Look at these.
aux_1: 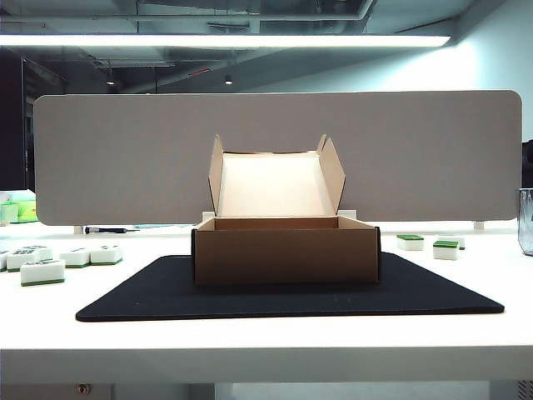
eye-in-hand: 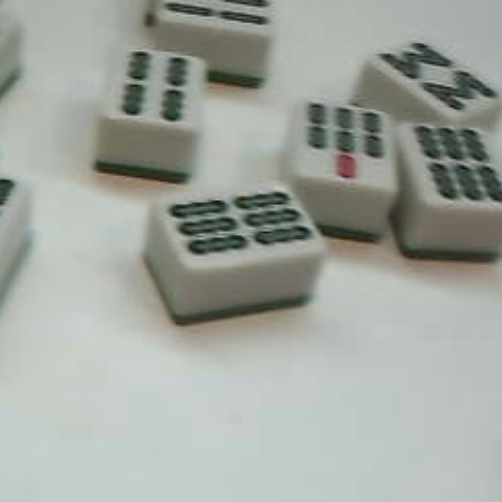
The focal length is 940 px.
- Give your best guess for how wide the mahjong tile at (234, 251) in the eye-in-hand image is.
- Approximately 4.9 centimetres.
